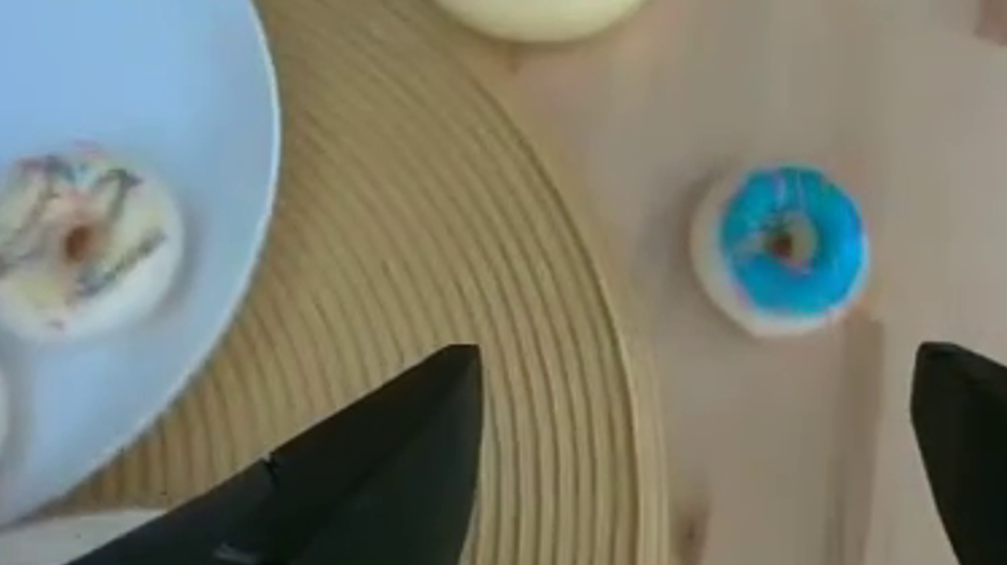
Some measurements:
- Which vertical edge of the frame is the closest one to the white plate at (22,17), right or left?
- left
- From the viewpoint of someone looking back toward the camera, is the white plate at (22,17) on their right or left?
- right
